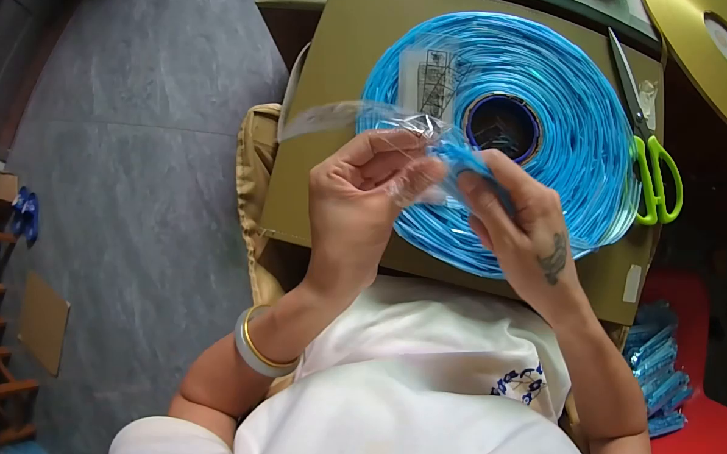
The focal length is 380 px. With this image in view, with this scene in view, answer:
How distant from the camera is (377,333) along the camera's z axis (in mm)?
346

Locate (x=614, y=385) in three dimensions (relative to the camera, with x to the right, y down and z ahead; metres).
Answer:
(0.208, 0.127, 0.237)

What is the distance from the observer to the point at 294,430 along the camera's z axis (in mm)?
200

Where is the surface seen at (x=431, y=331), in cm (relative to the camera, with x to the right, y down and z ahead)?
(6.4, 9.8, 33.7)

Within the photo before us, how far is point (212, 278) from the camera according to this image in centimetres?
96.6

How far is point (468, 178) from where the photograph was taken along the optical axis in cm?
23.6

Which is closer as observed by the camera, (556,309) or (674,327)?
(556,309)

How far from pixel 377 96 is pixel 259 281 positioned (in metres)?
0.237

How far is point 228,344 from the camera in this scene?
10.85 inches

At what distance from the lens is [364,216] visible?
0.222 meters

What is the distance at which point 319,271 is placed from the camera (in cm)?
23.0

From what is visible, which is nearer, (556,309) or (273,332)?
(556,309)

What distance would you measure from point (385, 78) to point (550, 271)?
0.252 metres

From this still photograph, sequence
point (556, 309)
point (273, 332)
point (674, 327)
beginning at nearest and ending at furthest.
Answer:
point (556, 309) < point (273, 332) < point (674, 327)

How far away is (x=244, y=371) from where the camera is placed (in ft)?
0.900

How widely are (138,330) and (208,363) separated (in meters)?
0.919

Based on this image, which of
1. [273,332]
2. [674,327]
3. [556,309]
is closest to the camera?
[556,309]

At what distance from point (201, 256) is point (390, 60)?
2.718 feet

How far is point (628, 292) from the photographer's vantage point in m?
0.351

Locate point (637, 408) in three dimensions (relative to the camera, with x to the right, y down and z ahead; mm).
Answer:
(251, 160, 242)

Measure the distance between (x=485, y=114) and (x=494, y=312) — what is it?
0.222m

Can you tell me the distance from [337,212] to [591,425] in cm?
30.7

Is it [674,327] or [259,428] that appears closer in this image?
[259,428]
